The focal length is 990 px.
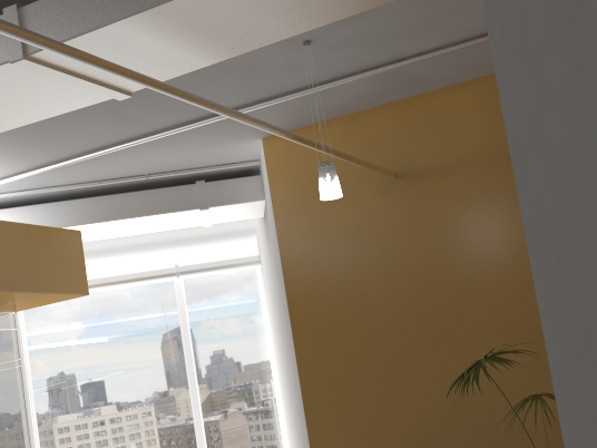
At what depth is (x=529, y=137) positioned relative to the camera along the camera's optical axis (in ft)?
5.64

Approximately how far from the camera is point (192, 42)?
6066 mm

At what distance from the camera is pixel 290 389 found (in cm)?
1192

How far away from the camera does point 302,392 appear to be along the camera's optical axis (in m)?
9.71

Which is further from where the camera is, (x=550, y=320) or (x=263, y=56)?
(x=263, y=56)

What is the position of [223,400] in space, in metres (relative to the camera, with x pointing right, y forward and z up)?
(-1.34, 17.59, -3.14)

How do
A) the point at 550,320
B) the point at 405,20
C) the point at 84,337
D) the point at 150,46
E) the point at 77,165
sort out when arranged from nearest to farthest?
the point at 550,320, the point at 150,46, the point at 405,20, the point at 77,165, the point at 84,337

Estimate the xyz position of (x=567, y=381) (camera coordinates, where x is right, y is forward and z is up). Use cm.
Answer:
(47, 168, -27)

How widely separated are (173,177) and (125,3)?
5.72 metres

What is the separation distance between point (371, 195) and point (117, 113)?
251 centimetres

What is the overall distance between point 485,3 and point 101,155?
8359 mm

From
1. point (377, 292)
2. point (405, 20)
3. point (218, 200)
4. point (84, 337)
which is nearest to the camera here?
point (405, 20)

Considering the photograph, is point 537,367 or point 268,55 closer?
point 268,55

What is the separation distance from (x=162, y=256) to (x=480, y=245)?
8.29m

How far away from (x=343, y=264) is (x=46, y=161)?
305 cm

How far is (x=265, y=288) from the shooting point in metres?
15.0

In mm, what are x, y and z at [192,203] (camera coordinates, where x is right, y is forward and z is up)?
(-1183, 11193, 226)

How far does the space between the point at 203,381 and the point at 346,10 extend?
1252 cm

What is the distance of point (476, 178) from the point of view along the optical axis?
359 inches

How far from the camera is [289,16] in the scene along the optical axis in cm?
591

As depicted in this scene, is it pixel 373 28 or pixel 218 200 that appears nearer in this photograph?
pixel 373 28

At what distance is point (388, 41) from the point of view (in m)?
7.91

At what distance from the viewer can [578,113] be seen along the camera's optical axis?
1.47 m
